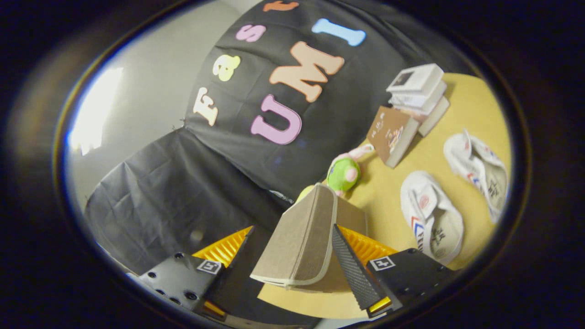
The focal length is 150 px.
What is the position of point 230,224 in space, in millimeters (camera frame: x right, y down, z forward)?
(-391, 364, 772)

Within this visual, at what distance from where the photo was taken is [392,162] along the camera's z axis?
374 mm

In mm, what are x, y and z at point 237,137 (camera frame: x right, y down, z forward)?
(-435, -276, 1025)

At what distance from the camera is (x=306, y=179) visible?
3.475 feet

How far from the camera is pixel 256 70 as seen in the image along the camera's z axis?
0.717 meters

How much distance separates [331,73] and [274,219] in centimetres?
110.1

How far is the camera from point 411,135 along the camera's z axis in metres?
0.316

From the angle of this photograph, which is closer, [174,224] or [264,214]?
[174,224]

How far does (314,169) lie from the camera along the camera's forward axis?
1.002 meters

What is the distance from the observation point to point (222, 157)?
112.0 centimetres

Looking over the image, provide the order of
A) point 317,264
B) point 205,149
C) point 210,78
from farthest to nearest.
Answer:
point 205,149 > point 210,78 > point 317,264

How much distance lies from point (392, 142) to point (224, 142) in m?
1.111

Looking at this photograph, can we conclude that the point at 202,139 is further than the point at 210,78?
Yes

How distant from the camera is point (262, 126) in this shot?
0.932 m

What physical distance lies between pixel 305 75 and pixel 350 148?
22.37 inches

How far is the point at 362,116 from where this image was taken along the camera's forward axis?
736mm

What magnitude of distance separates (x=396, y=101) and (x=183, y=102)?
5.337 feet

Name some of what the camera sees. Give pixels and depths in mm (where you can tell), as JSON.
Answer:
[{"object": "brown book", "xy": [393, 135], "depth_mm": 377}, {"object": "beige box", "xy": [353, 213], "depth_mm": 322}, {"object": "yellow table", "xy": [470, 109]}]
